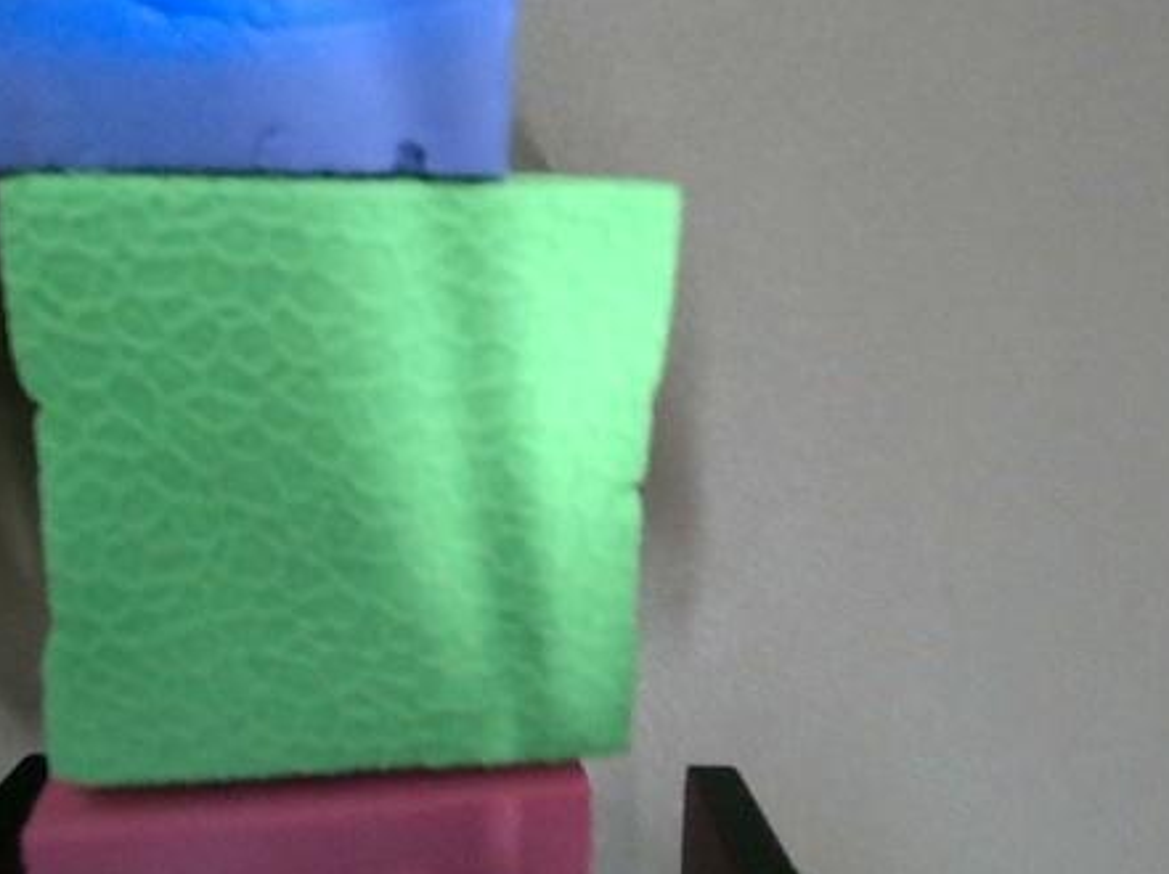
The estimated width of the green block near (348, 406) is 5 centimeters.
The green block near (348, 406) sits 9 centimeters from the camera.
